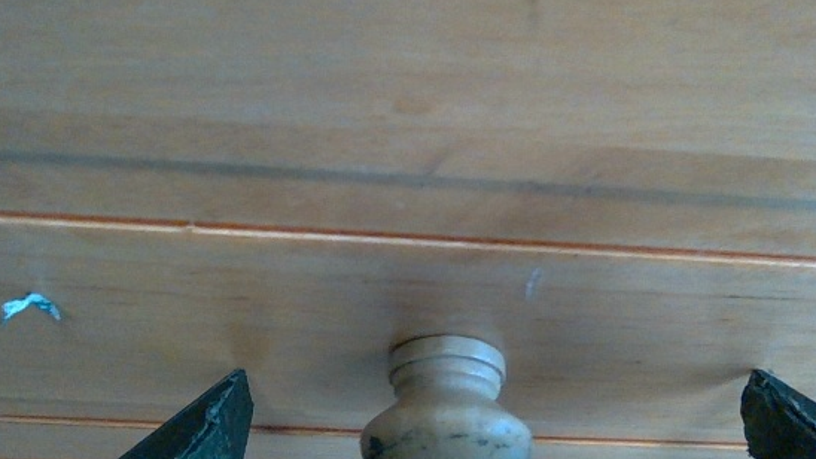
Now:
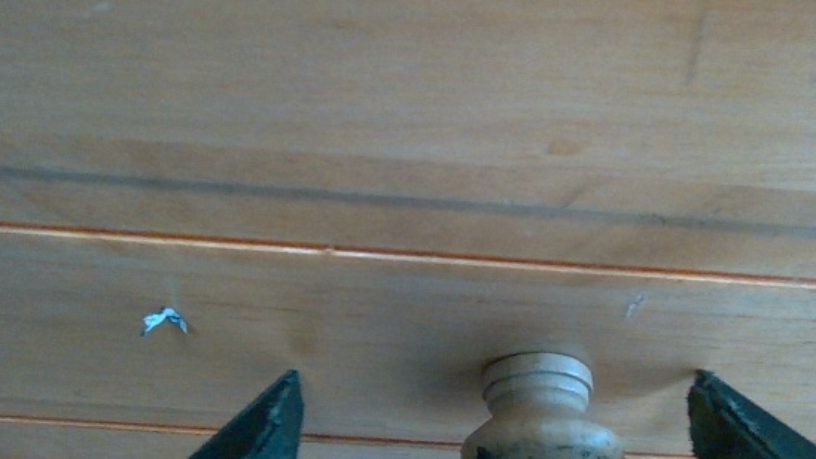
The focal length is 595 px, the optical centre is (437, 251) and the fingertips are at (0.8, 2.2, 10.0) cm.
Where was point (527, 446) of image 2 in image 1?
[420, 435]
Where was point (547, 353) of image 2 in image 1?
[450, 336]
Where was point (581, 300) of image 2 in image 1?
[474, 278]
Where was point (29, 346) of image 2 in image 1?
out of view
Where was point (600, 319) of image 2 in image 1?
[500, 299]
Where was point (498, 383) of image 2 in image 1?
[401, 369]
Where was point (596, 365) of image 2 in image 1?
[508, 348]
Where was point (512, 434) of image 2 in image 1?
[405, 423]
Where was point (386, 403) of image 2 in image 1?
[300, 390]
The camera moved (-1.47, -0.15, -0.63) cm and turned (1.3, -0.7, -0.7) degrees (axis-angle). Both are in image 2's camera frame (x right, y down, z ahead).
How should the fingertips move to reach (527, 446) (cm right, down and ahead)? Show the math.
Match in image 1: (420, 435)
Lens distortion: small
Corrected for the turn = (420, 435) rotated by (-1.3, 0.7, 0.7) degrees = (425, 450)
Parallax in x = 425 - 527 = -102 px
Pixels from centre = 425 - 437 = -12 px
Depth = (focal length × move right - pixels from centre × move ahead) / parallax = (595 × (-1.47) - (-12) × (-0.63)) / (-102) = (-874.65 - 7.56) / (-102) = -882.21 / (-102) = 8.6 cm
Right of the camera = (x - centre x) × depth / focal length = (527 - 437) × 8.6 / 595 = 1.3 cm
Down from the camera = (y - centre y) × depth / focal length = (446 - 251) × 8.6 / 595 = 2.8 cm
Offset = (right, down, depth) - fingertips = (1.3, 2.8, 8.6) - (0.8, 2.2, 10.0) = (0.5, 0.6, -1.4) cm
If I closed now, would that point be between the fingertips? yes
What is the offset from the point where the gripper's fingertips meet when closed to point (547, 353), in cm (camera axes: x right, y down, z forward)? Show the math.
Match in image 1: (450, 336)
Lens distortion: small
Corrected for the turn = (450, 336) rotated by (-1.3, 0.7, 0.7) degrees = (456, 350)
Parallax in x = 456 - 547 = -91 px
Pixels from centre = 456 - 437 = 19 px
Depth = (focal length × move right - pixels from centre × move ahead) / parallax = (595 × (-1.47) - 19 × (-0.63)) / (-91) = (-874.65 - (-11.97)) / (-91) = -862.68 / (-91) = 9.5 cm
Right of the camera = (x - centre x) × depth / focal length = (547 - 437) × 9.5 / 595 = 1.8 cm
Down from the camera = (y - centre y) × depth / focal length = (353 - 251) × 9.5 / 595 = 1.6 cm
Offset = (right, down, depth) - fingertips = (1.8, 1.6, 9.5) - (0.8, 2.2, 10.0) = (1.0, -0.6, -0.5) cm
If I closed now, would that point be between the fingertips? yes
